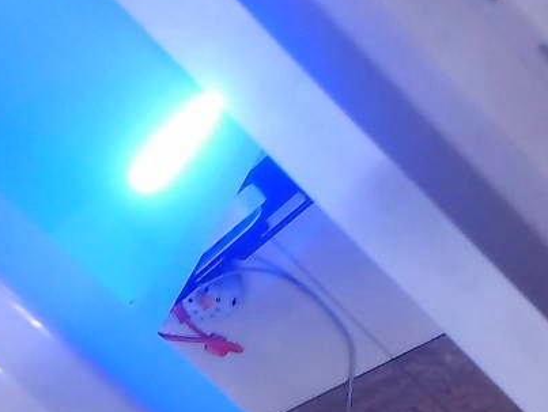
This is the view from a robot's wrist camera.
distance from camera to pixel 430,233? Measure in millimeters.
145 millimeters or so.
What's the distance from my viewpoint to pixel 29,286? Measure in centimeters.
About 16.1 centimeters.
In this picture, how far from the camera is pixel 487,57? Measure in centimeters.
Roughly 22.5 centimeters from the viewpoint.
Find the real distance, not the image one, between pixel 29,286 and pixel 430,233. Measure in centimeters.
Approximately 10.3 centimeters.
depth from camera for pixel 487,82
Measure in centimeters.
Looks like 21.7 centimeters.
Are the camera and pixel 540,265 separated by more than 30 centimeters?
No.
